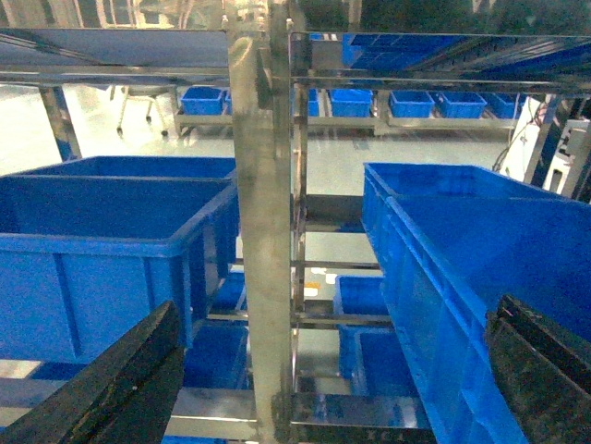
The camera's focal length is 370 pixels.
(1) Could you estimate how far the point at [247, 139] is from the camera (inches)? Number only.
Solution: 9.6
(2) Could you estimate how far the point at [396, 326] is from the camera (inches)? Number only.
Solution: 21.2
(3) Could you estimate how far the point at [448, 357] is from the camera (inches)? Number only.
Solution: 14.0
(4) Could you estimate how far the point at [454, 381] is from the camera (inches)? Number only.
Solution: 13.4
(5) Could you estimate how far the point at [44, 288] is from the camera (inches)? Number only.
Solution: 16.7
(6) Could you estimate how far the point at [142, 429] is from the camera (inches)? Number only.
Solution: 3.1
